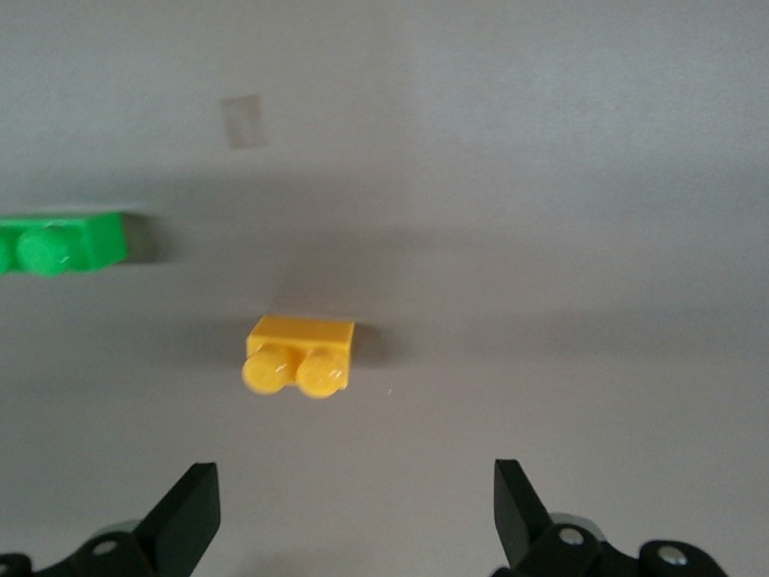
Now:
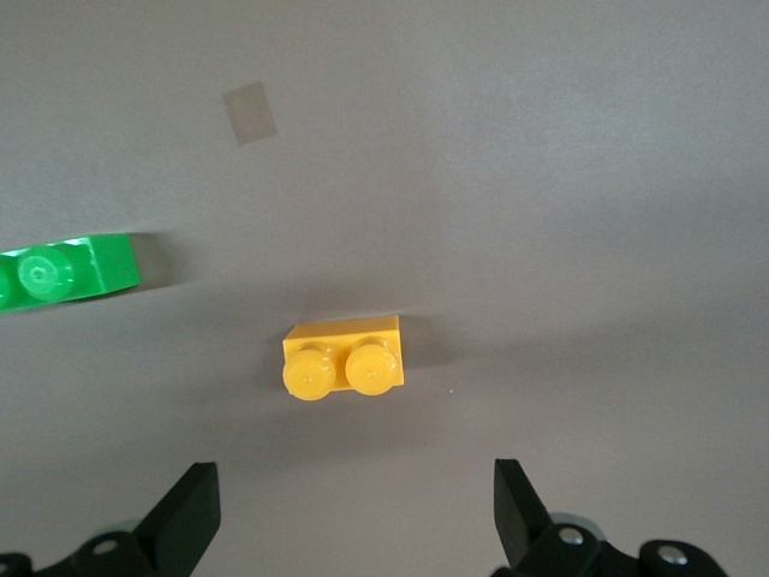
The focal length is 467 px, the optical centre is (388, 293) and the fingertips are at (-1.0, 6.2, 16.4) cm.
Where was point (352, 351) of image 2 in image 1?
[305, 358]
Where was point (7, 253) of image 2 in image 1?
[7, 221]
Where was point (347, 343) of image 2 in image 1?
[303, 347]
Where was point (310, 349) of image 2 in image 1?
[270, 350]
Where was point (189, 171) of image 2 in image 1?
[182, 165]
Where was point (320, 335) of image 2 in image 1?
[280, 336]
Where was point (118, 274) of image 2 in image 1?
[108, 252]
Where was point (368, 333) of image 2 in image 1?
[322, 342]
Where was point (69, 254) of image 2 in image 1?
[66, 235]
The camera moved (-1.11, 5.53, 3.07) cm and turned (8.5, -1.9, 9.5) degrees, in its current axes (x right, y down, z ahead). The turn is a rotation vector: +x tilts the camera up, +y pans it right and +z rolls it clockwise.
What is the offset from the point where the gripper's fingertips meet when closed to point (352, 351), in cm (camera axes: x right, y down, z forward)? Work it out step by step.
In image 1: (305, 358)
Lens distortion: small
Without the rotation = (305, 358) rotated by (-8.5, 1.9, -9.5) degrees = (336, 442)
Shift in y = 442 − 351 = 91 px
Pixels from centre = 442 − 293 = 149 px
Depth = (focal length × move down − pixels from centre × move ahead) / shift = (467 × 5.53 − 149 × 3.07) / 91 = (2582.51 − 457.43) / 91 = 2125.08 / 91 = 23.4 cm
Right of the camera = (x − centre x) × depth / focal length = (352 − 388) × 23.4 / 467 = -1.8 cm
Down from the camera = (y − centre y) × depth / focal length = (351 − 293) × 23.4 / 467 = 2.9 cm
Offset = (right, down, depth) − fingertips = (-1.8, 2.9, 23.4) − (-1.0, 6.2, 16.4) = (-0.8, -3.3, 7.0) cm
If I closed now, would that point be between the fingertips? no
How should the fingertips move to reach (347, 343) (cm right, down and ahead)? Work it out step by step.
In image 1: (303, 347)
Lens distortion: small
Without the rotation = (303, 347) rotated by (-8.5, 1.9, -9.5) degrees = (333, 431)
Shift in y = 431 − 343 = 88 px
Pixels from centre = 431 − 293 = 138 px
Depth = (focal length × move down − pixels from centre × move ahead) / shift = (467 × 5.53 − 138 × 3.07) / 88 = (2582.51 − 423.66) / 88 = 2158.85 / 88 = 24.5 cm
Right of the camera = (x − centre x) × depth / focal length = (347 − 388) × 24.5 / 467 = -2.2 cm
Down from the camera = (y − centre y) × depth / focal length = (343 − 293) × 24.5 / 467 = 2.6 cm
Offset = (right, down, depth) − fingertips = (-2.2, 2.6, 24.5) − (-1.0, 6.2, 16.4) = (-1.2, -3.6, 8.1) cm
If I closed now, would that point be between the fingertips? no
